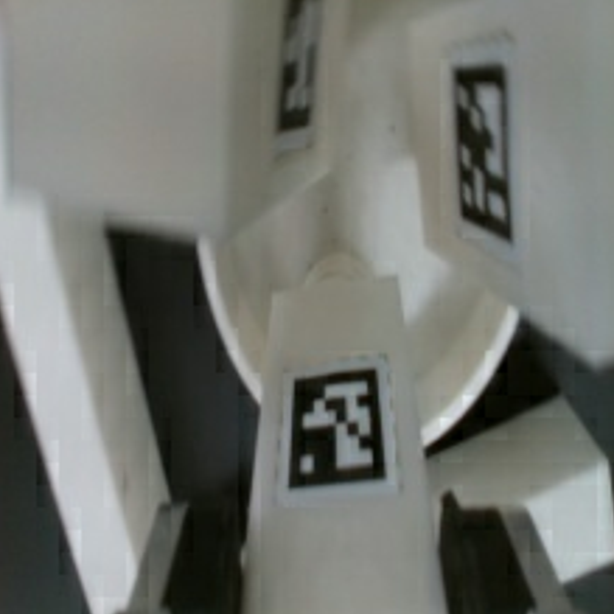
Query: Tell me which of the surface at [141, 447] and the surface at [351, 63] is more distant from the lens.
Result: The surface at [141, 447].
Query: The surface at [116, 35] is how far from the camera in centimetres? Round it.
Result: 7 cm.
Query: Guess how far the surface at [172, 23] is from the lens. Measure in centimetres. Round it.
Result: 7 cm.
Query: Tell me how far it is between the surface at [116, 35] and the surface at [172, 23]. Measure in centimetres. Round it.
Result: 1 cm.
Query: Am I right that the surface at [113, 480] is closer to the camera than the surface at [158, 349], or not? (yes/no)
Result: Yes.
Query: How far would I have to move to get from the surface at [449, 276] to the surface at [141, 447] in a straight line in centimetres? Round it.
Result: 12 cm.
Query: In this picture, how far from the camera is the surface at [449, 276] in centimetres? Round it.
Result: 15 cm.
